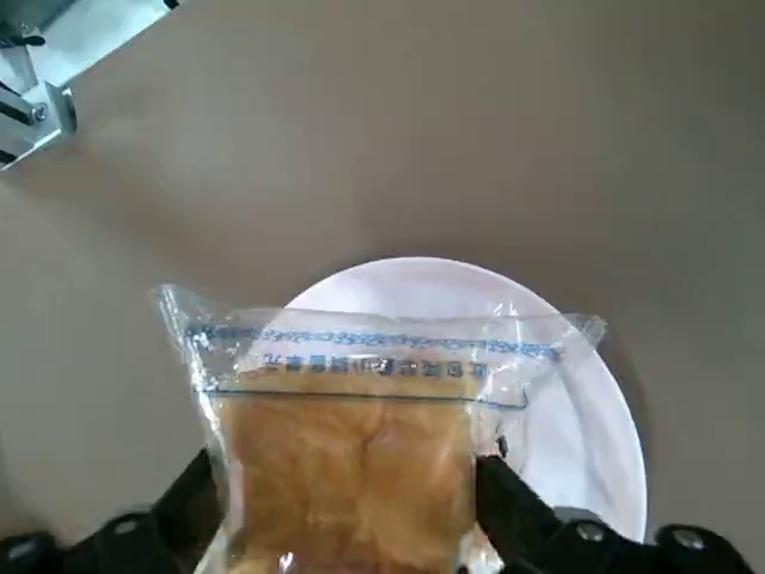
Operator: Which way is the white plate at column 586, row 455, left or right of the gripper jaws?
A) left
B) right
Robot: B
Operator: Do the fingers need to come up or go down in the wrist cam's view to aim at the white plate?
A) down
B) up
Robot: A
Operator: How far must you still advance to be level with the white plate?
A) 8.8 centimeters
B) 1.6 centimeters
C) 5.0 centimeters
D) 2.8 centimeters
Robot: D
